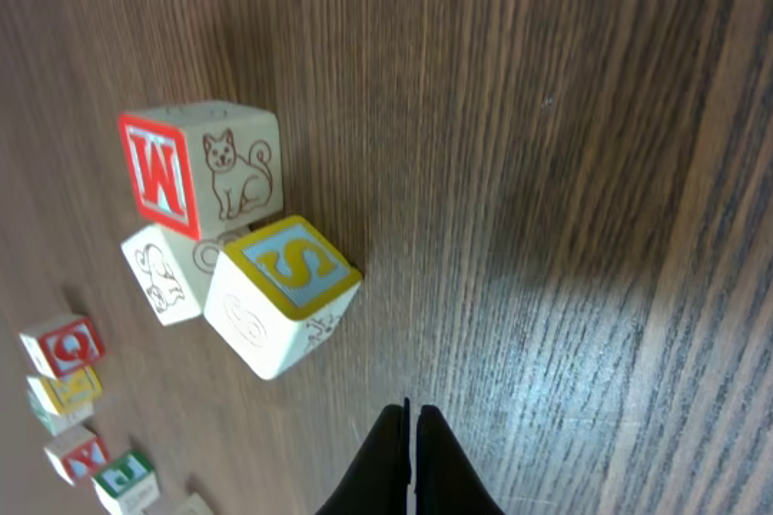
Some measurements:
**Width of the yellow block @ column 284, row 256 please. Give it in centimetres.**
2.9 centimetres.

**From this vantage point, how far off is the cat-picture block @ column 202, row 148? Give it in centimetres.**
11.5 centimetres.

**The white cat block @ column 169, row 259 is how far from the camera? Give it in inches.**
5.4 inches.

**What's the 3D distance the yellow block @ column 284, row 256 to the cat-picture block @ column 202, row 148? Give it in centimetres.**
3.4 centimetres.

